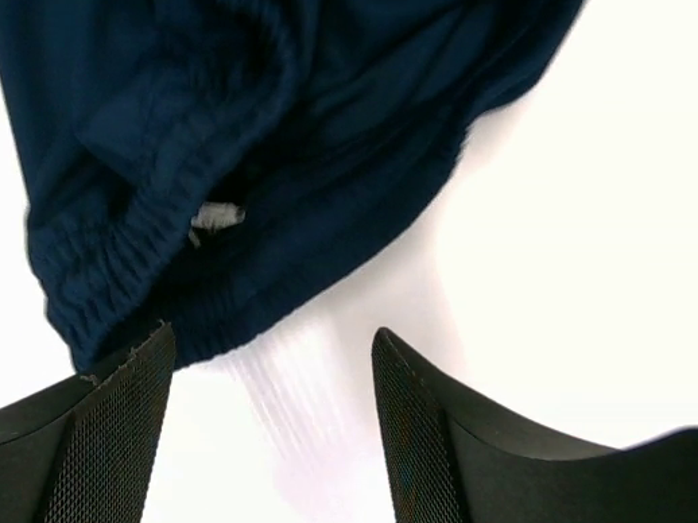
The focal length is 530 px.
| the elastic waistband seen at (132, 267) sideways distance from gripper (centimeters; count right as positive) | -4.8 |
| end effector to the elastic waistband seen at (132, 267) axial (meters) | 0.038 |
